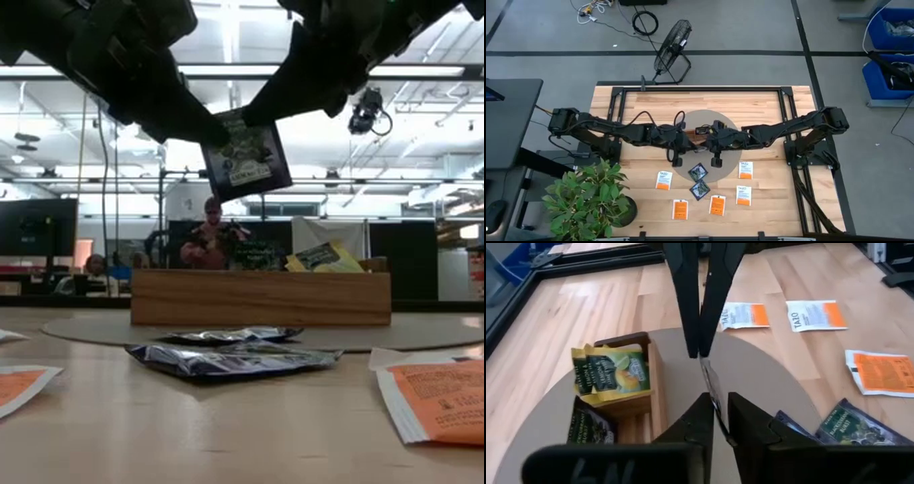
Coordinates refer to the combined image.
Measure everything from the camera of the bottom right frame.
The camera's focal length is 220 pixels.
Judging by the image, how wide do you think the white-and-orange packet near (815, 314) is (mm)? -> About 85 millimetres.
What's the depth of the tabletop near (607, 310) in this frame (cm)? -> Somewhere near 41.7 centimetres.
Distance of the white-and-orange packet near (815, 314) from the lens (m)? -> Maybe 0.351 metres.
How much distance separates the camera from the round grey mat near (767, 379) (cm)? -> Roughly 29.0 centimetres.
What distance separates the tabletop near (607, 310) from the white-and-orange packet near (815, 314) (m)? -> Best guess: 0.375 metres.
